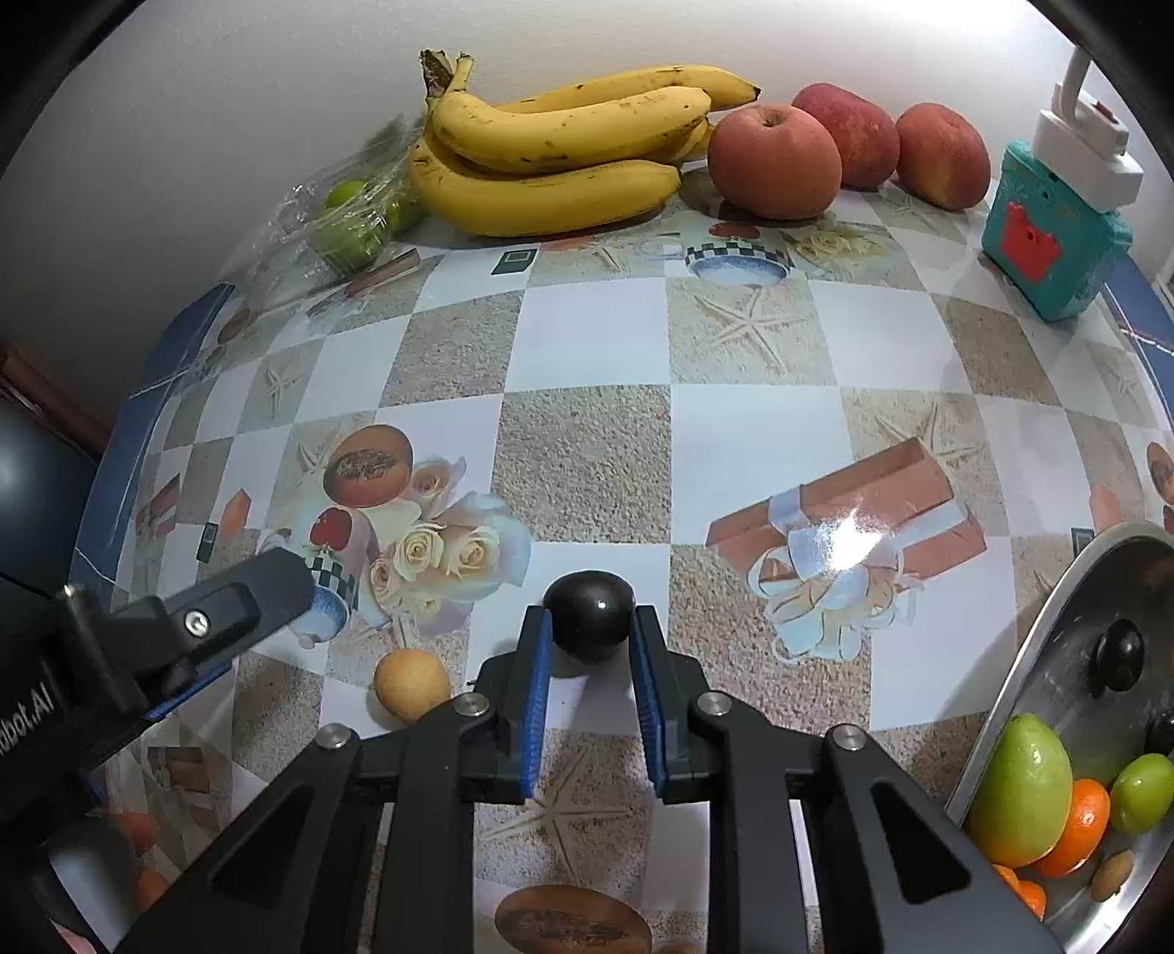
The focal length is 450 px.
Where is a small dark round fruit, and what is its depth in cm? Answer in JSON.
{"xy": [587, 603], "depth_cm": 12.2}
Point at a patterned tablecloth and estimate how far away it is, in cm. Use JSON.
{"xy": [587, 455], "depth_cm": 16.1}
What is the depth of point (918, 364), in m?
0.144
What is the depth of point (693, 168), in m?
0.227
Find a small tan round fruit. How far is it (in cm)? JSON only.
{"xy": [411, 683], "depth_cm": 12.4}
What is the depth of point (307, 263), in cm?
24.9
